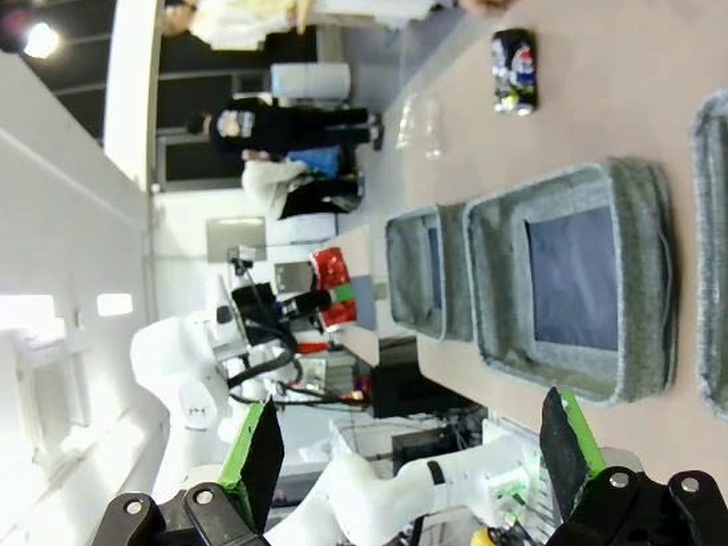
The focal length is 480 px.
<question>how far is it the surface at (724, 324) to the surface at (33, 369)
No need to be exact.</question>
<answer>approx. 3.0m</answer>
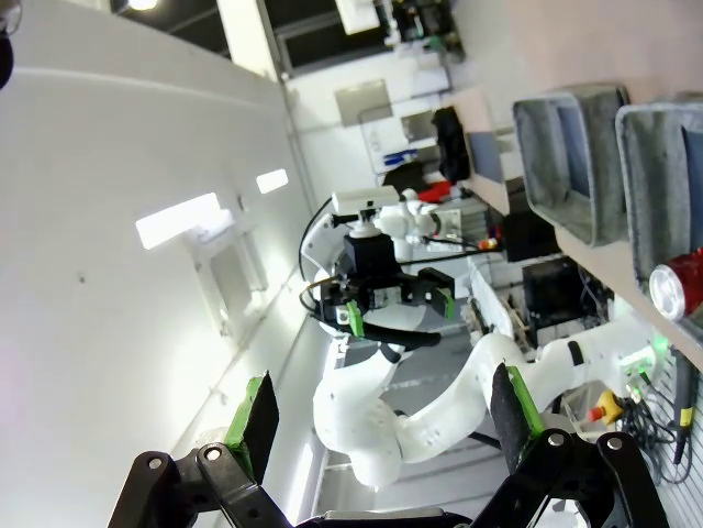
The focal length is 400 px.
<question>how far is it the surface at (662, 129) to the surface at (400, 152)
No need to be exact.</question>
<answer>approx. 5.3m</answer>
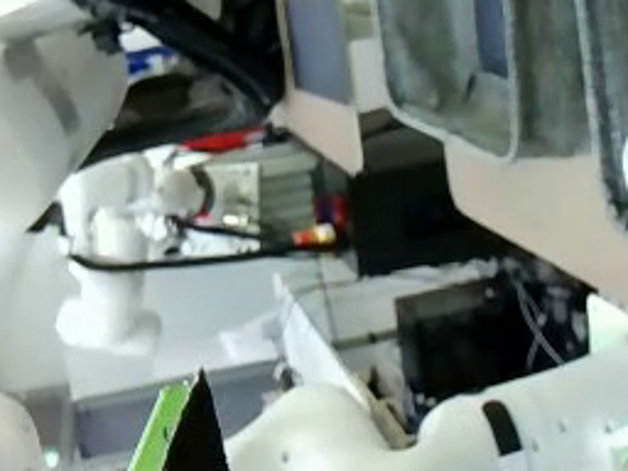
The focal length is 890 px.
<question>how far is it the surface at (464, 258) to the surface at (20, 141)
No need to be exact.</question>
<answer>approx. 1.6m</answer>
